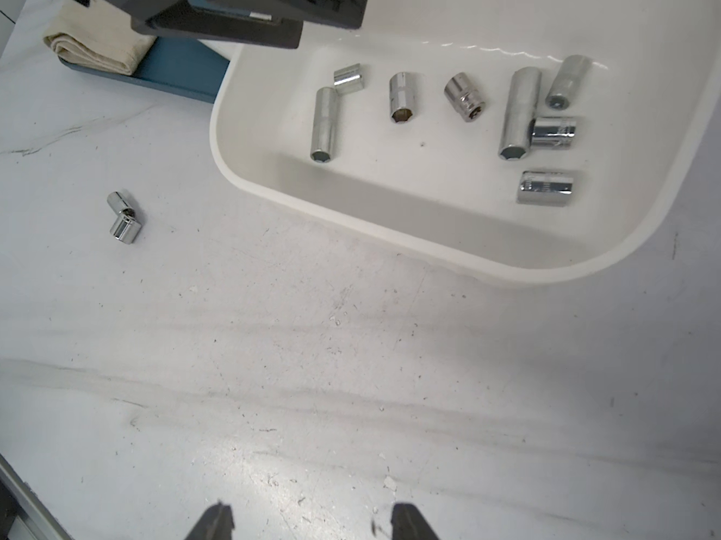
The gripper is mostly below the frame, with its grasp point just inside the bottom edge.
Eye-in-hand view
Q: In order to align with the blue tray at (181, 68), should the arm translate left or right?
A: Left
Q: Question for the scene: gripper goes 83 cm ahead in its facing direction — is the blue tray still beyond it?
A: No
